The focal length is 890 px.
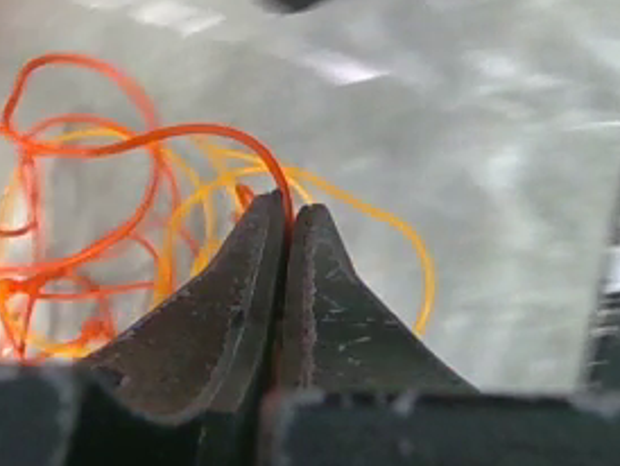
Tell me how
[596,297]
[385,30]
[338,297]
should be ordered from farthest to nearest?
[596,297], [385,30], [338,297]

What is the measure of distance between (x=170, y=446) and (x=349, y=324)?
0.167 ft

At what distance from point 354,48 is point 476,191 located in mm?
69

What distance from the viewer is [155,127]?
304 mm

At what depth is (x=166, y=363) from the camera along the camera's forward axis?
8.4 centimetres

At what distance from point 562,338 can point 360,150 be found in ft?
0.341

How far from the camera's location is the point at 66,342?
0.305m

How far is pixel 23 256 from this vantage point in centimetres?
30.1

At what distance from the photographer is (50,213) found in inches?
11.84

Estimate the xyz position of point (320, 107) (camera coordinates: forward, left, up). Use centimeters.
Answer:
(31.3, -0.4, 4.5)

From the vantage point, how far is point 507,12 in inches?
12.64

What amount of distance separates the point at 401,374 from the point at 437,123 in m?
0.248

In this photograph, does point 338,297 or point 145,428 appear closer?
point 145,428

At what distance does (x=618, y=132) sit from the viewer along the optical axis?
332 mm

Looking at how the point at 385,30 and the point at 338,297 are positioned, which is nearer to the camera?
the point at 338,297

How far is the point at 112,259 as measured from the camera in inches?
12.03

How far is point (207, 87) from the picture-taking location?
0.305 m

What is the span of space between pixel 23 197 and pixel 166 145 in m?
0.050

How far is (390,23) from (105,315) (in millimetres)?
142

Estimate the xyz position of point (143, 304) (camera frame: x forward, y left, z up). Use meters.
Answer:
(0.309, 0.056, -0.023)

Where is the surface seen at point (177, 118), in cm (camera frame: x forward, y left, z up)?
(30.5, 4.6, 4.0)

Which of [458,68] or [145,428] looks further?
[458,68]

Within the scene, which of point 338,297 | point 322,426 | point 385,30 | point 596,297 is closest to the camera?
point 322,426
